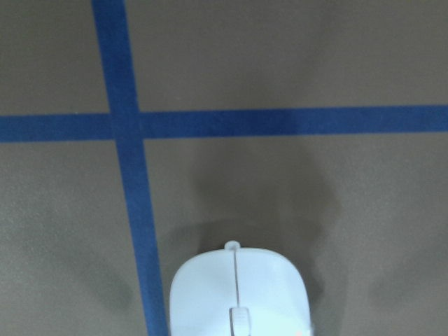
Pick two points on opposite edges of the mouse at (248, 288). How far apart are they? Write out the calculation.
True size ≈ 5.3 cm
Endpoints: (171, 288), (305, 288)
Apparent size = 305 - 171 = 134 px
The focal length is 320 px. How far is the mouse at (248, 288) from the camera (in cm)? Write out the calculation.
Distance = focal length × true size / apparent size = 320 × 5.3 / 134 = 12.7 cm
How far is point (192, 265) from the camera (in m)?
0.12
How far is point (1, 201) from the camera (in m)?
0.12
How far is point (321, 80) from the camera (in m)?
0.11
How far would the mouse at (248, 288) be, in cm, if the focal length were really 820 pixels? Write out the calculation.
Distance = focal length × true size / apparent size = 820 × 5.3 / 134 = 32.4 cm
